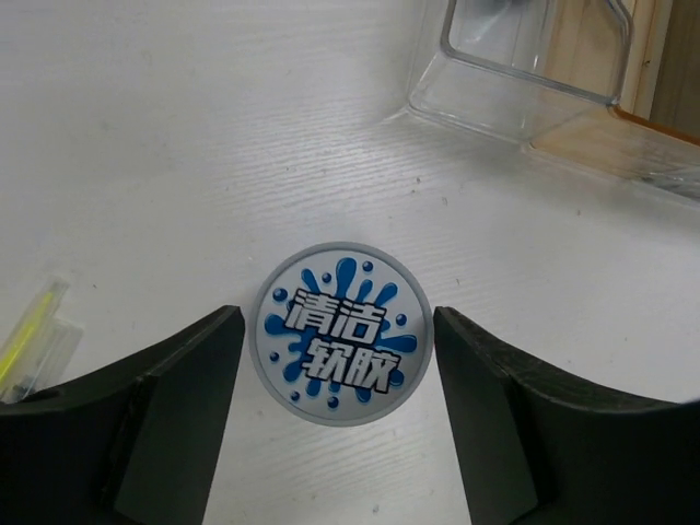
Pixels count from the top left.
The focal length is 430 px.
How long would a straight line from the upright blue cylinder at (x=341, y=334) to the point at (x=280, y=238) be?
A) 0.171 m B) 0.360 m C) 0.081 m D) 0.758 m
C) 0.081 m
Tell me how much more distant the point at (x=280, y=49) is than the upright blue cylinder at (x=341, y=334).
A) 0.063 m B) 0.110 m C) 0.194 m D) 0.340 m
A) 0.063 m
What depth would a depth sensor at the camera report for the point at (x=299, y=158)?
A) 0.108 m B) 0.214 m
B) 0.214 m
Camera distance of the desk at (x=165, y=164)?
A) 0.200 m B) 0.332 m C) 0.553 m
A) 0.200 m
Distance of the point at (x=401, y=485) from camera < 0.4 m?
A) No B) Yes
B) Yes
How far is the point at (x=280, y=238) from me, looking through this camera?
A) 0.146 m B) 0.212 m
B) 0.212 m
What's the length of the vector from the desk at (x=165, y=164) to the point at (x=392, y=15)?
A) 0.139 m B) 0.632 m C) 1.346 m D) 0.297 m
A) 0.139 m
